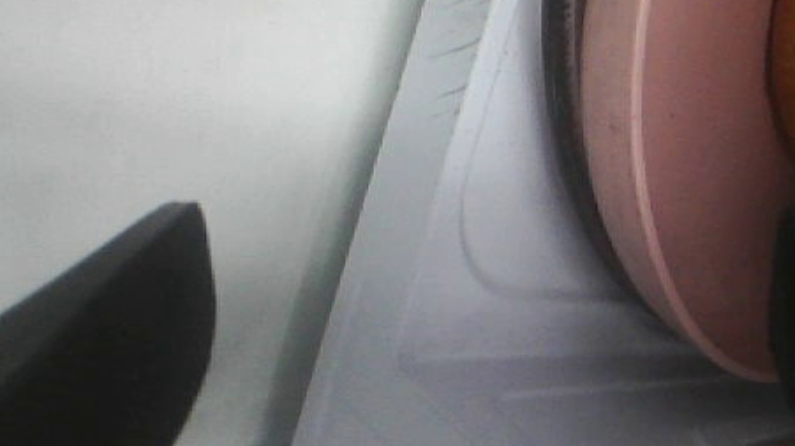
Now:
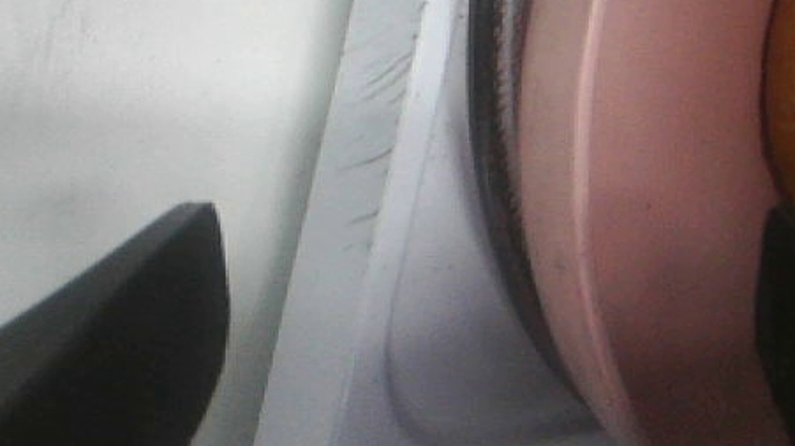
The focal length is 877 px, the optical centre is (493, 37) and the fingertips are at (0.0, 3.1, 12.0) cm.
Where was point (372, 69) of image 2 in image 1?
out of view
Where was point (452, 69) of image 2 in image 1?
out of view
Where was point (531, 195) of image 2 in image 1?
[589, 80]
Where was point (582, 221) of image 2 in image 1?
[637, 92]
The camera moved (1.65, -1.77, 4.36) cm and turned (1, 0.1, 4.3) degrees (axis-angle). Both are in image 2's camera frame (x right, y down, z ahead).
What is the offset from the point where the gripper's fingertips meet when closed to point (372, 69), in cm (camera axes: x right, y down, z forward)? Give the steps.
Match in image 1: out of view, so can't triangulate
Depth by eye ≈ 18.6 cm
Right of the camera = (x − centre x) × depth / focal length = (372 − 493) × 18.6 / 877 = -2.6 cm
Down from the camera = (y − centre y) × depth / focal length = (69 − 37) × 18.6 / 877 = 0.7 cm
Offset = (right, down, depth) − fingertips = (-2.6, 0.7, 18.6) − (0.0, 3.1, 12.0) = (-2.6, -2.4, 6.6) cm
If I closed now, would that point be between the fingertips? no
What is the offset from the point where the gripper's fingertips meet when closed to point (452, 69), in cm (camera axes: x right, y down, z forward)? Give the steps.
Match in image 1: out of view, so can't triangulate
Depth by eye ≈ 18.2 cm
Right of the camera = (x − centre x) × depth / focal length = (452 − 493) × 18.2 / 877 = -0.9 cm
Down from the camera = (y − centre y) × depth / focal length = (69 − 37) × 18.2 / 877 = 0.7 cm
Offset = (right, down, depth) − fingertips = (-0.9, 0.7, 18.2) − (0.0, 3.1, 12.0) = (-0.9, -2.4, 6.2) cm
If I closed now, would that point be between the fingertips? no
